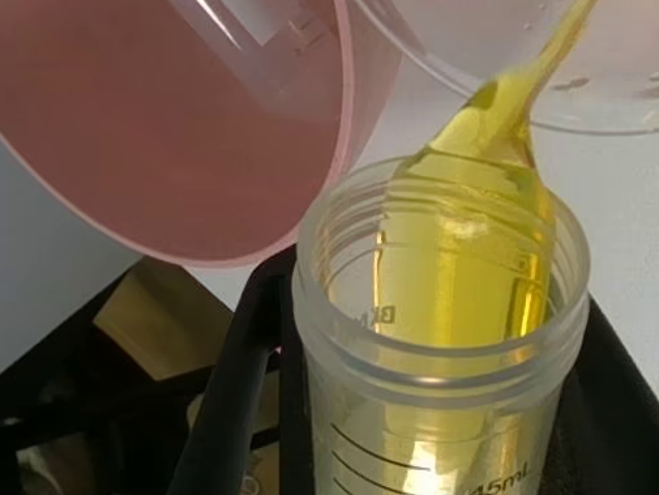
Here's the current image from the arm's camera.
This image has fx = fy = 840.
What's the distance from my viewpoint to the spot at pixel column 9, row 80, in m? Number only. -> 0.260
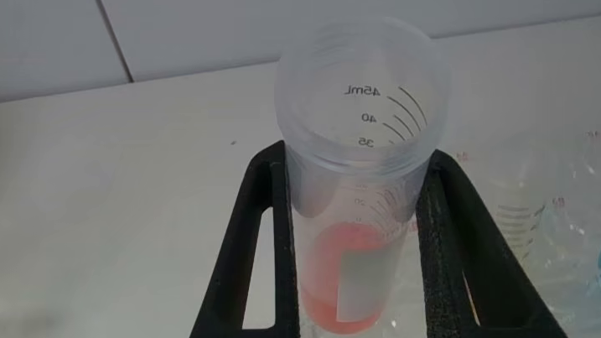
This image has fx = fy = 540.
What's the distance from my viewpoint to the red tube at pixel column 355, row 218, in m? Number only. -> 0.114
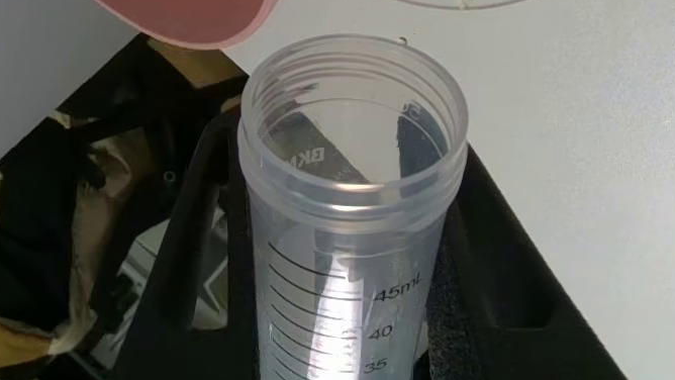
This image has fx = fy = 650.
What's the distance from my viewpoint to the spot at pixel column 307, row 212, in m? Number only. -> 0.092
